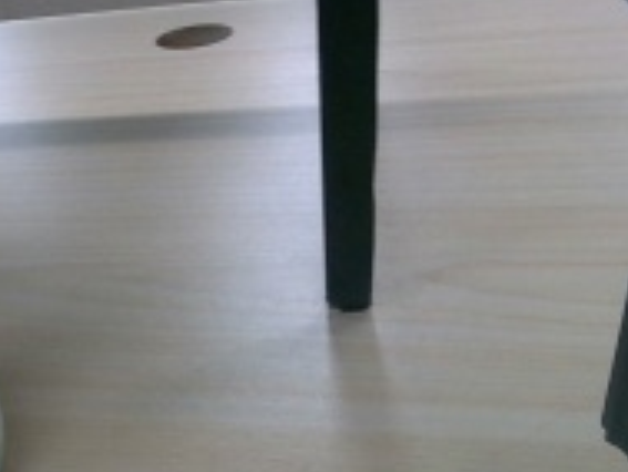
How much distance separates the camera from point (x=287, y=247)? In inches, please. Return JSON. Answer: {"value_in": 8.2}
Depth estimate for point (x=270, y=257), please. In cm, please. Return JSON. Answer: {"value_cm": 20.5}
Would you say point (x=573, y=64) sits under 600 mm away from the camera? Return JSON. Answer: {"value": true}
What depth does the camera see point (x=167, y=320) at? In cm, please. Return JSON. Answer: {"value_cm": 18.2}
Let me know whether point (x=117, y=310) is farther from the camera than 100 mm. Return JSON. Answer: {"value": true}
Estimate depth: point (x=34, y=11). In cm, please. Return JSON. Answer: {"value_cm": 164.9}
